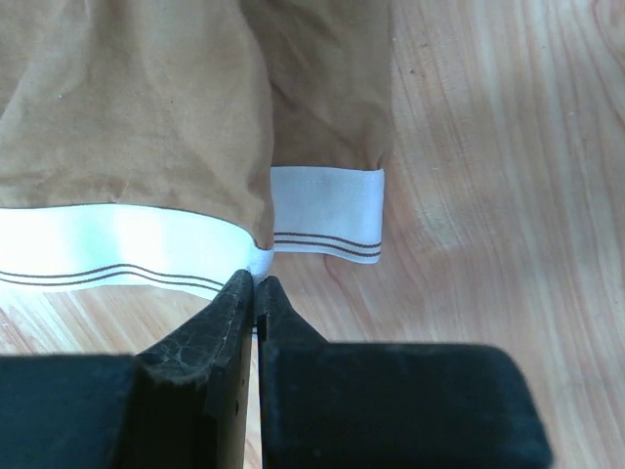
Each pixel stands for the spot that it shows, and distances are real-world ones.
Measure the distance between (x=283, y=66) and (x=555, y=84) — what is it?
0.09m

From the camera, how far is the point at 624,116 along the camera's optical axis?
0.455ft

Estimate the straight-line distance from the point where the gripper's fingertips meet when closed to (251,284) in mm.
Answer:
8

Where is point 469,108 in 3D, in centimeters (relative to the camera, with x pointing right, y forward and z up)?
(5.1, 14.3, 4.1)

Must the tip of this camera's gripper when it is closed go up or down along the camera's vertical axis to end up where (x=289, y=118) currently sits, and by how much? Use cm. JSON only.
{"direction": "up", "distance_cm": 5.7}

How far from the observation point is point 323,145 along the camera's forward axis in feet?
0.48

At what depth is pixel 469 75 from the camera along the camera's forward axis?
0.455 ft

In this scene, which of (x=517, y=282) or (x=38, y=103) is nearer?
(x=38, y=103)

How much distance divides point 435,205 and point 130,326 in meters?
0.15

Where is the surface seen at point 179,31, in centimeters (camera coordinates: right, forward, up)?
(-4.2, 12.8, 6.4)

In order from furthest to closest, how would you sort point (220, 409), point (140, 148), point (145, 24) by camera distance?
point (140, 148) → point (145, 24) → point (220, 409)

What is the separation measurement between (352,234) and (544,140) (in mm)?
70

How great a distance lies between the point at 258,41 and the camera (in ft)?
0.41

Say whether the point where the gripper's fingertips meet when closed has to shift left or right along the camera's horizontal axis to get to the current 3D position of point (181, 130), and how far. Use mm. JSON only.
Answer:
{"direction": "left", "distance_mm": 26}

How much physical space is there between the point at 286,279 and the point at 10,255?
0.404ft

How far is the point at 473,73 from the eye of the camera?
138 millimetres

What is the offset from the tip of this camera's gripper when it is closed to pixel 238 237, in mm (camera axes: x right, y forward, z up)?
(-7, 3, 16)

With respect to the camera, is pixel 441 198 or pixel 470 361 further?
pixel 441 198

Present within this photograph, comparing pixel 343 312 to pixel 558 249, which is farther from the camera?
pixel 343 312

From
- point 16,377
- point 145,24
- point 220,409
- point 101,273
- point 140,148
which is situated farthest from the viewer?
point 101,273

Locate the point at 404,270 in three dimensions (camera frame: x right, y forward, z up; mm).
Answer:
(36, 171, -14)

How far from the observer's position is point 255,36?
0.410 feet

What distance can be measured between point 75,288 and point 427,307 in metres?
0.15

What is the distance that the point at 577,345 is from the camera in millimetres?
175

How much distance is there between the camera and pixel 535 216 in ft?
0.51

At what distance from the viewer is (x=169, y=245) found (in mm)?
164
